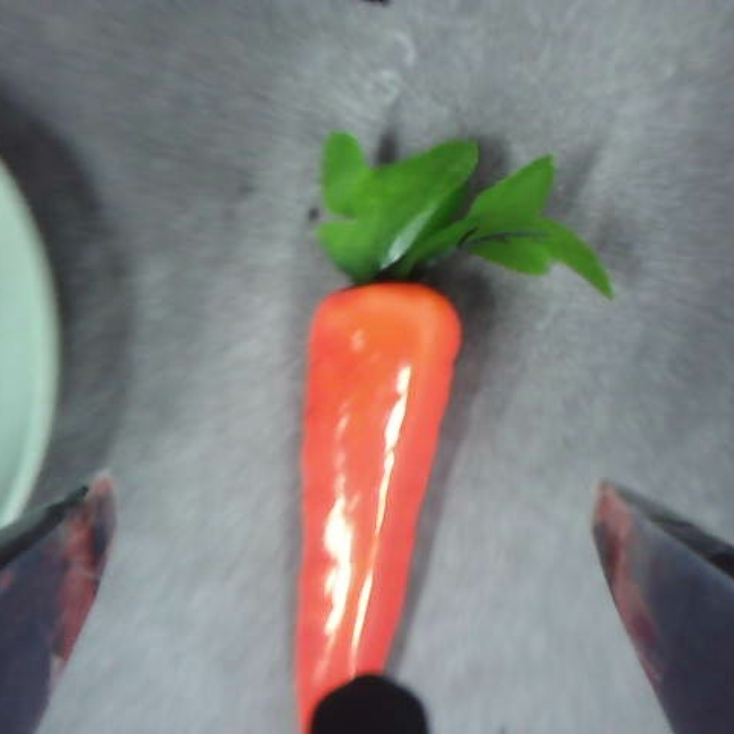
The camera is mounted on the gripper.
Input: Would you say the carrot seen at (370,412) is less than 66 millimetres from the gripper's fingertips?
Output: Yes
